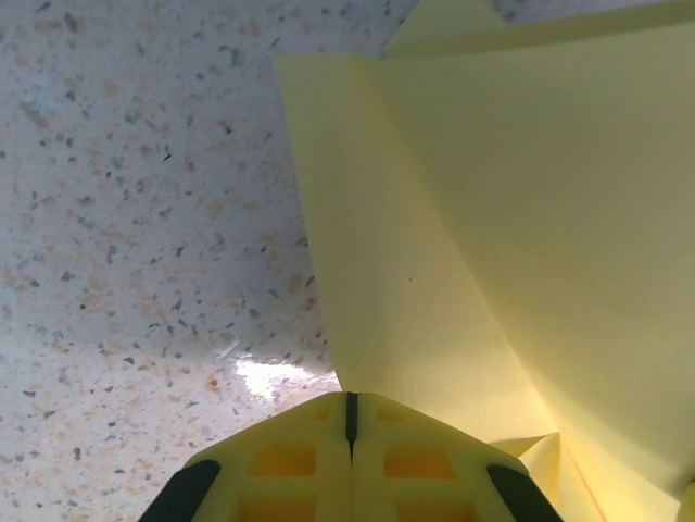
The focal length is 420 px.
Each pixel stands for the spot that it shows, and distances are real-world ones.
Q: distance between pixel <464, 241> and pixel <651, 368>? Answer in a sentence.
Between pixel <464, 241> and pixel <651, 368>, the distance is 60 mm.
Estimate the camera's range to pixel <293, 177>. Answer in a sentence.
The distance from the camera to pixel <293, 177> comes out to 100 mm.
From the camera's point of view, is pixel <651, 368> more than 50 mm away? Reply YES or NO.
YES
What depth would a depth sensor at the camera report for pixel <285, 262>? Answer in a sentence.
Seen from the camera, pixel <285, 262> lies at a depth of 105 mm.
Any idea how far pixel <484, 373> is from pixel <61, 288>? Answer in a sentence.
Pixel <61, 288> lies at a distance from pixel <484, 373> of about 112 mm.
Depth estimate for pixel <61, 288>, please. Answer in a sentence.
From the lens, pixel <61, 288> is about 108 mm away.
